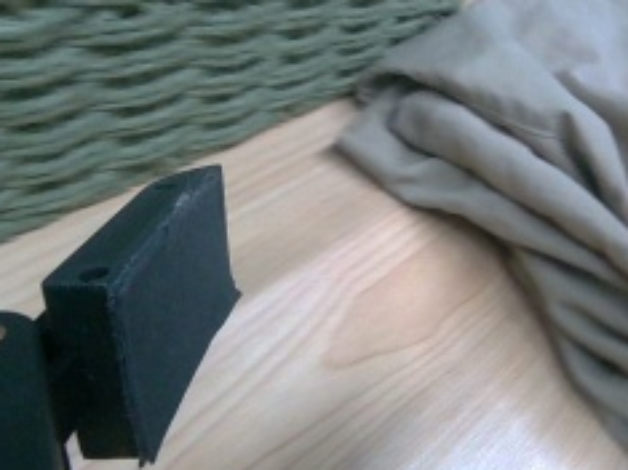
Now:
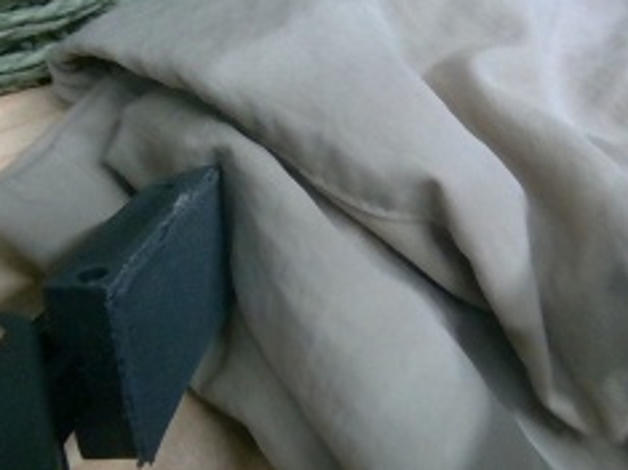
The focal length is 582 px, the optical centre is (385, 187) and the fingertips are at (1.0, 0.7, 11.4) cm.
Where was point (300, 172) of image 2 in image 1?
[498, 118]
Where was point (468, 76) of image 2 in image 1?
[572, 79]
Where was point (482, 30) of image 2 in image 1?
[571, 58]
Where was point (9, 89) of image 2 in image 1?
[333, 98]
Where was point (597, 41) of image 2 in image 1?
out of view
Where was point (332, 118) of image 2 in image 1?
[516, 90]
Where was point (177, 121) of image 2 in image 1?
[433, 103]
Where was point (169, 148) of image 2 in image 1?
[429, 118]
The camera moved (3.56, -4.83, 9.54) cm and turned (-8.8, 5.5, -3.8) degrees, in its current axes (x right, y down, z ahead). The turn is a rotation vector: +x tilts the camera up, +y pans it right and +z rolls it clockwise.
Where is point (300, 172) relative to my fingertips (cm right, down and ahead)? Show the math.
In image 1: (498, 118)
Lens distortion: small
Without the rotation = (498, 118) rotated by (8.8, -5.5, 3.8) degrees = (451, 33)
Disparity in x = 451 - 300 = 151 px
Pixels from centre = 451 - 385 = 66 px
Depth = (focal length * move right - pixels from centre * move ahead) / disparity = (582 * 3.56 - 66 * 9.54) / 151 = (2071.92 - 629.64) / 151 = 1442.28 / 151 = 9.6 cm
Right of the camera = (x - centre x) * depth / focal length = (300 - 385) * 9.6 / 582 = -1.4 cm
Down from the camera = (y - centre y) * depth / focal length = (172 - 187) * 9.6 / 582 = -0.2 cm
Offset = (right, down, depth) - fingertips = (-1.4, -0.2, 9.6) - (1.0, 0.7, 11.4) = (-2.4, -0.9, -1.8) cm
If I closed now, would that point be between the fingertips? maybe
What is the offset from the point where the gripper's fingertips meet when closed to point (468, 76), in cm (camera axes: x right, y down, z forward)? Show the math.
In image 1: (572, 79)
Lens distortion: small
Without the rotation = (572, 79) rotated by (8.8, -5.5, 3.8) degrees = (528, -1)
Disparity in y = -1 - 76 = -77 px
Pixels from centre = -1 - 187 = -188 px
Depth = (focal length * move down - pixels from centre * move ahead) / disparity = (582 * (-4.83) - (-188) * 9.54) / (-77) = (-2811.06 - (-1793.52)) / (-77) = -1017.54 / (-77) = 13.2 cm
Right of the camera = (x - centre x) * depth / focal length = (468 - 385) * 13.2 / 582 = 1.9 cm
Down from the camera = (y - centre y) * depth / focal length = (76 - 187) * 13.2 / 582 = -2.5 cm
Offset = (right, down, depth) - fingertips = (1.9, -2.5, 13.2) - (1.0, 0.7, 11.4) = (0.9, -3.2, 1.8) cm
If I closed now, would that point be between the fingertips? no
